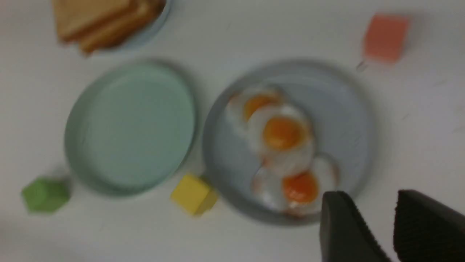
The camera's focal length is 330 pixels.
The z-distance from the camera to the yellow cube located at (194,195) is 14 inches.
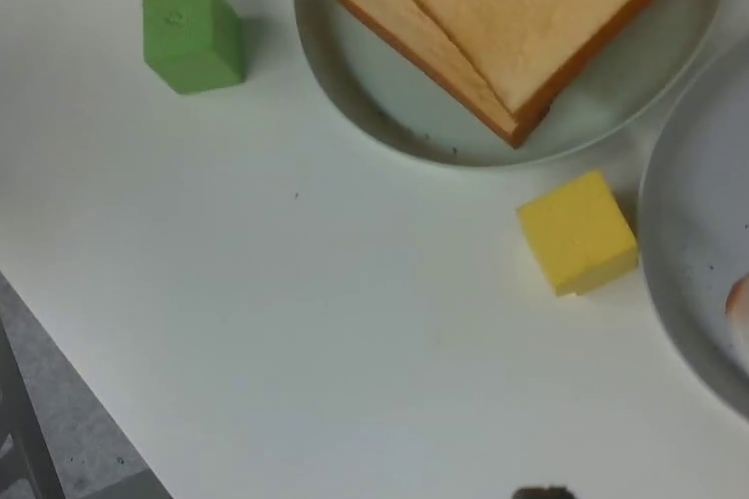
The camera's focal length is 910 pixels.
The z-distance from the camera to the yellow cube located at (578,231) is 14 inches.
